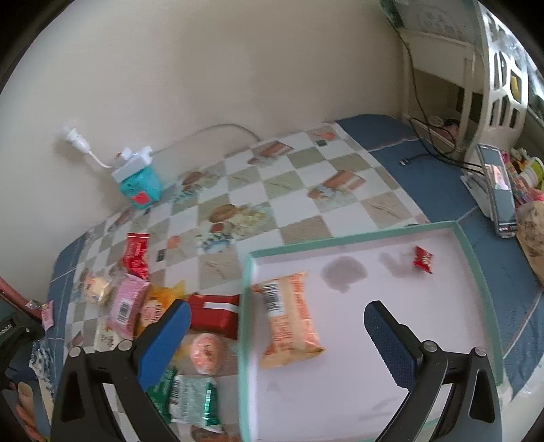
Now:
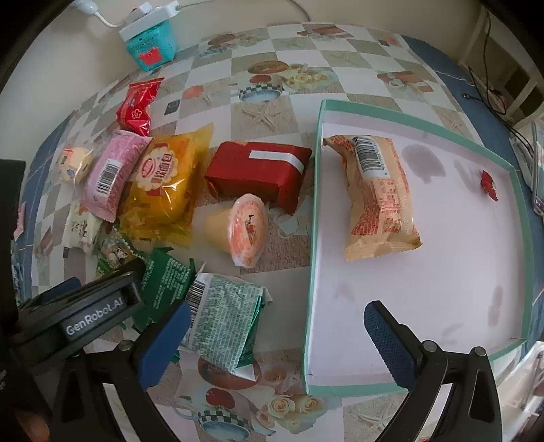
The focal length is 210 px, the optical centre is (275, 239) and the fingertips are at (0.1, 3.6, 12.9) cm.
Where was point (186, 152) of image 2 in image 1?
[168, 303]
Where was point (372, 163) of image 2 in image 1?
[271, 306]
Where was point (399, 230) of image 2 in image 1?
[294, 348]
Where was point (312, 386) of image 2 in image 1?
out of view
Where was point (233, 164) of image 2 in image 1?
[195, 311]
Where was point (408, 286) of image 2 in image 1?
[325, 379]
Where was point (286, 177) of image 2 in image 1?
[226, 320]
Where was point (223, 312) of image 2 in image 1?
[192, 394]
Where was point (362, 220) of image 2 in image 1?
[269, 344]
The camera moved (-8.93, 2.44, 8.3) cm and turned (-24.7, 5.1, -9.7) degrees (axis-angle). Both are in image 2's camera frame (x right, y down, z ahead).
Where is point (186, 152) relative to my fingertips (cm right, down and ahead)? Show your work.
In image 1: (168, 303)
Lens distortion: too large to triangulate
Depth by eye ≈ 14.6 cm
Right of the camera ≈ -7.2 cm
Down from the camera ≈ -7.0 cm
From the fingertips = (right, down, depth) - fingertips = (-7.2, -7.0, 14.6) - (0.1, 3.6, 12.9) = (-7.3, -10.6, 1.7) cm
Between the fingers? no
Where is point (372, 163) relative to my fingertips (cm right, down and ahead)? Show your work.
In image 1: (271, 306)
Lens distortion: too large to triangulate
Depth by eye ≈ 12.2 cm
Right of the camera ≈ 6.4 cm
Down from the camera ≈ -5.1 cm
From the fingertips = (right, down, depth) - fingertips = (6.4, -5.1, 12.2) - (0.1, 3.6, 12.9) = (6.3, -8.7, -0.7) cm
Between the fingers? no
